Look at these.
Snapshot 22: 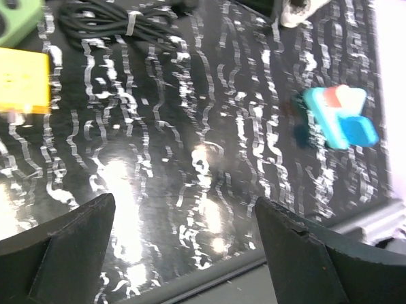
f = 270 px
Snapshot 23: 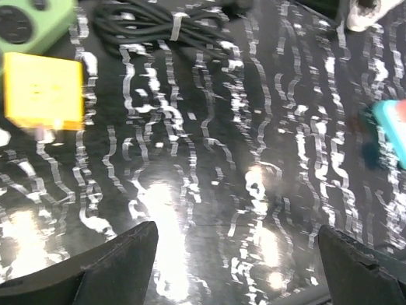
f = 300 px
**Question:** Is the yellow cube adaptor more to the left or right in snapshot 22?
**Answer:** left

